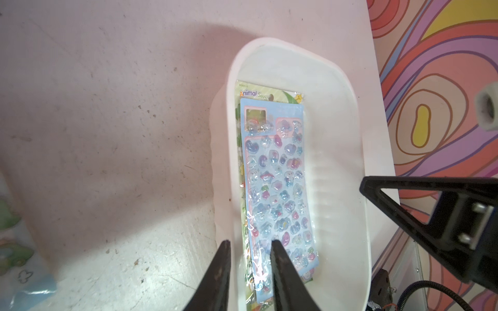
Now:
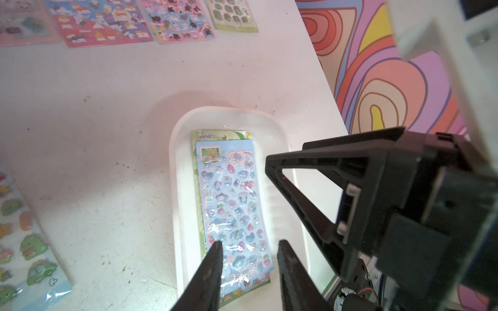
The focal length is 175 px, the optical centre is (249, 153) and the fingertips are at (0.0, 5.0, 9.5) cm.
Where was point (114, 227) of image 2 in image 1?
[127, 200]
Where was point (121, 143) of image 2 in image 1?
[147, 79]
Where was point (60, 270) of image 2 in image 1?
[38, 259]
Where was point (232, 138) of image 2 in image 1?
[279, 100]
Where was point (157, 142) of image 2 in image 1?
[196, 89]
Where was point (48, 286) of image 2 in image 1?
[17, 283]
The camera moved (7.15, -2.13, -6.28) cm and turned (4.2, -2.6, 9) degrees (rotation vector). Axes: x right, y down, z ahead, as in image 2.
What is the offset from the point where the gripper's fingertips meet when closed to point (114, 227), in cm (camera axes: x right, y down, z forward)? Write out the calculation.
In image 1: (127, 200)
Lens distortion: small
With the camera's turn undone = (127, 200) rotated by (-4.2, 2.6, -9) degrees = (145, 230)
Disparity in x = 145 - 114 = 31 px
Pixels from centre = 145 - 249 = -104 px
Depth = (focal length * move right - pixels from centre * move ahead) / disparity = (175 * 7.15 - (-104) * (-6.28)) / 31 = (1251.25 - 653.12) / 31 = 598.13 / 31 = 19.3 cm
Right of the camera ~ -15.0 cm
Down from the camera ~ 7.7 cm
From the fingertips = (right, down, depth) - fingertips = (-15.0, 7.7, 19.3) - (0.0, 5.0, 9.5) = (-15.0, 2.7, 9.8) cm
Between the fingers? no
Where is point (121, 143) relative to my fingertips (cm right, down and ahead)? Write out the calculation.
In image 1: (147, 79)
Lens distortion: small
With the camera's turn undone = (147, 79) rotated by (-4.2, 2.6, -9) degrees = (151, 111)
Disparity in y = 111 - 143 = -32 px
Pixels from centre = 111 - 153 = -42 px
Depth = (focal length * move down - pixels from centre * move ahead) / disparity = (175 * (-2.13) - (-42) * (-6.28)) / (-32) = (-372.75 - 263.76) / (-32) = -636.51 / (-32) = 19.9 cm
Right of the camera = (x - centre x) * depth / focal length = (121 - 249) * 19.9 / 175 = -14.6 cm
Down from the camera = (y - centre y) * depth / focal length = (143 - 153) * 19.9 / 175 = -1.1 cm
From the fingertips = (right, down, depth) - fingertips = (-14.6, -1.1, 19.9) - (0.0, 5.0, 9.5) = (-14.6, -6.1, 10.4) cm
Between the fingers? no
